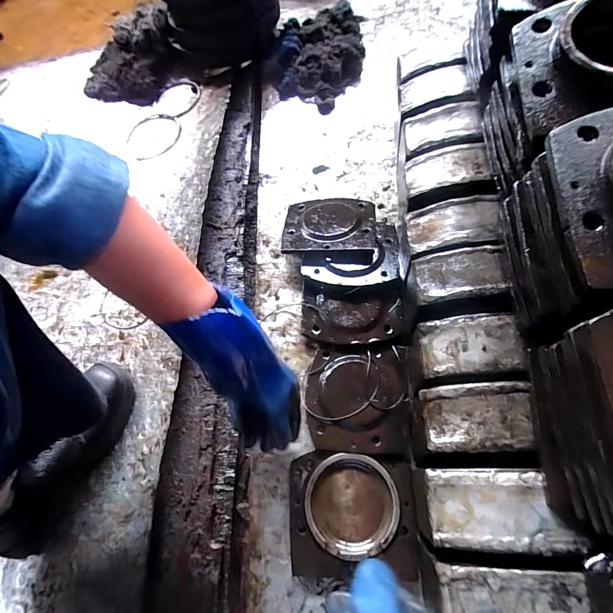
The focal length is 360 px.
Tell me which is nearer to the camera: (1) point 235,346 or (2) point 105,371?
(1) point 235,346

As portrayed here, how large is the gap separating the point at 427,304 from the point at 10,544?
1.988 feet

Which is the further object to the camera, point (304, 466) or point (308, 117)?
point (308, 117)

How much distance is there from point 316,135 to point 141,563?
2.620 ft

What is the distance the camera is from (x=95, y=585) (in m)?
0.46

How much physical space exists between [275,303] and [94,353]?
31.1 centimetres

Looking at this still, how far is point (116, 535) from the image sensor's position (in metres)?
0.46

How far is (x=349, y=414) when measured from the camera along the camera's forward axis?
1.625 feet

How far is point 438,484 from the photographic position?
1.076 ft

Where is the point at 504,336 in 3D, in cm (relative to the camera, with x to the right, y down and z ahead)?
(19.8, 3.0, 36.1)

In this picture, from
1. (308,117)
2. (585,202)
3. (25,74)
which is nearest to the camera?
(585,202)

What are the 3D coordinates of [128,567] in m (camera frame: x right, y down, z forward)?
(-0.219, 0.322, 0.443)

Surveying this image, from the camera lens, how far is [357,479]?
476 mm

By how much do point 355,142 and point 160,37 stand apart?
0.72 metres

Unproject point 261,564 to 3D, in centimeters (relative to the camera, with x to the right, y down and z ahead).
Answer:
(-5.5, 31.8, 44.4)

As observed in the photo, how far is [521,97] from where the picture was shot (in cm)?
34.8

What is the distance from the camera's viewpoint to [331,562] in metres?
0.44

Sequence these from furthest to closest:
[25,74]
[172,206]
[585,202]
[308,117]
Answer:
[25,74] → [308,117] → [172,206] → [585,202]

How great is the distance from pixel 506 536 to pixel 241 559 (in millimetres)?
329

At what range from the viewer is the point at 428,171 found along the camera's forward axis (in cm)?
46.9

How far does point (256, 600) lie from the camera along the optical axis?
0.43m

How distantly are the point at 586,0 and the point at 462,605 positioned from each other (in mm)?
537

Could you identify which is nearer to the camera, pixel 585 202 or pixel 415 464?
pixel 585 202
